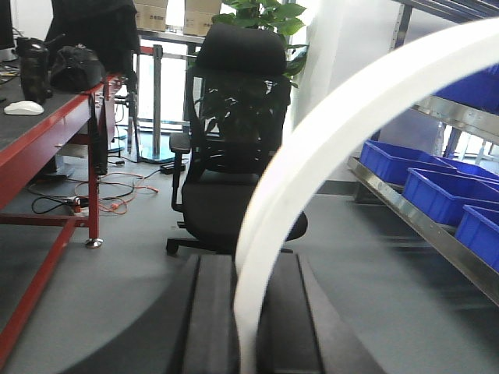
1. Which is closer: pixel column 101, row 269, the PVC pipe seen at column 351, row 109?
PVC pipe seen at column 351, row 109
2. Pixel column 318, row 115 or pixel column 484, row 274: which one is nearer the camera?
pixel column 318, row 115
3. What distance separates pixel column 419, row 303 from the camera (inches)? Just the number.
69.3
4. Taking depth into account, what's the distance between the PVC pipe seen at column 351, row 109 and pixel column 420, row 61 (inches)? Just the number.
0.6
5. Range to pixel column 246, row 273 (inches)? Just the number.
3.3
6. Is the camera more than 7 inches away from pixel column 420, row 61?
Nope
